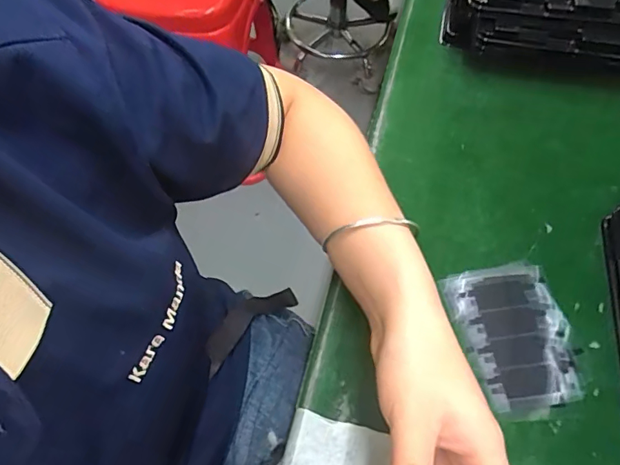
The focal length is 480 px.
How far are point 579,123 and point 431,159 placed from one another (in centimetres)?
14.6

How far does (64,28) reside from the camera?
0.215 meters

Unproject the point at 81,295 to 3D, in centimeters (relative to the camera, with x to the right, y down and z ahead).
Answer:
(-10.7, 2.9, 22.3)

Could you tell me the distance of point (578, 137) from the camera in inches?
16.77

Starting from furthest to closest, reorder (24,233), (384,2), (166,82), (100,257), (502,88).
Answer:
(384,2) → (502,88) → (166,82) → (100,257) → (24,233)

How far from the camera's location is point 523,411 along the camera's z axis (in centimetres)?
31.7

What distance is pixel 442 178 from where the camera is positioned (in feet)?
1.310

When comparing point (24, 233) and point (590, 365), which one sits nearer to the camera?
point (24, 233)

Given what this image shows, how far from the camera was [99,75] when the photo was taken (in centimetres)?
22.1

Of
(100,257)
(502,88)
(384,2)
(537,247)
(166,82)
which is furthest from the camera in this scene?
(384,2)

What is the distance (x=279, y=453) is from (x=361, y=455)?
0.124m

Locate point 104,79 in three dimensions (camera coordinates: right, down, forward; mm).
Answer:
(-97, -72, 224)

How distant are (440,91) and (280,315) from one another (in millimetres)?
304

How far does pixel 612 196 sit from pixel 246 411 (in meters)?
0.382

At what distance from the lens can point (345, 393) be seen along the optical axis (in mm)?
322

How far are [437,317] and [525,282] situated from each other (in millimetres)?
132

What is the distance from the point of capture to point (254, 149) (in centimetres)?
32.9

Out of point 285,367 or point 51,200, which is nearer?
point 51,200

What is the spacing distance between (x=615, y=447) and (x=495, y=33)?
342 mm

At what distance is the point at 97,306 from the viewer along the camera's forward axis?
0.760 ft

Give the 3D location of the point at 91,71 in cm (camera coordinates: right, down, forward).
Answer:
(-10.1, -7.4, 21.9)

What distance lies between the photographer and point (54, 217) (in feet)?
0.694

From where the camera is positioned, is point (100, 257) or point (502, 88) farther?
point (502, 88)
